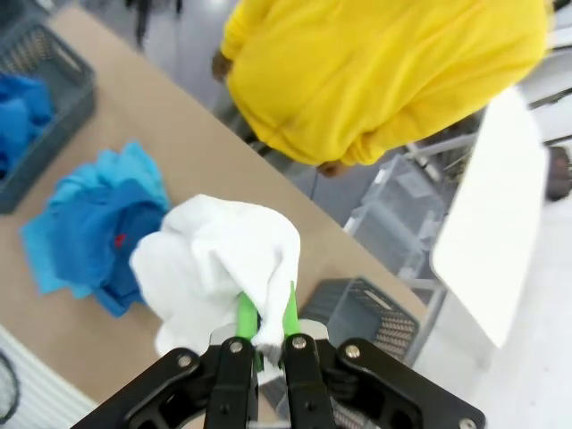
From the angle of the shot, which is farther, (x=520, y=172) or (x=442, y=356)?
(x=442, y=356)

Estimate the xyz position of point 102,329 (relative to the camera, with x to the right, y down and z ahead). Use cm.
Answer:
(-33.4, 19.5, 50.2)

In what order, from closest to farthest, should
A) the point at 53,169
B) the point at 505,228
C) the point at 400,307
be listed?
the point at 53,169
the point at 400,307
the point at 505,228

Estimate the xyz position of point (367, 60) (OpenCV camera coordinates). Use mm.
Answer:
(145, -287, 517)

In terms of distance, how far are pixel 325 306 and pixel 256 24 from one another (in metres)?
0.617

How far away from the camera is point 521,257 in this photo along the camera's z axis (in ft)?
3.573

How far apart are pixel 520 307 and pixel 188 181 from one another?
71.64 inches

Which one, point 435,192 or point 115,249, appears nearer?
point 115,249

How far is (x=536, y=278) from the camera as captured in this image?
146.3 cm

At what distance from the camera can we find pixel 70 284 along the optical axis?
0.473 metres

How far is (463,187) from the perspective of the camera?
0.946m

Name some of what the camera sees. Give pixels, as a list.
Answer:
- white garment [218, 259]

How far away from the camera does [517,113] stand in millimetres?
1216

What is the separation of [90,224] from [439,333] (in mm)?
2034

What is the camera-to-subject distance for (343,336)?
696 millimetres

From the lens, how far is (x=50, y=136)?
415 millimetres

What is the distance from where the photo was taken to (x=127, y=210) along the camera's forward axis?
45.7 cm

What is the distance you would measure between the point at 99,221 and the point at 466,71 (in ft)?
2.139
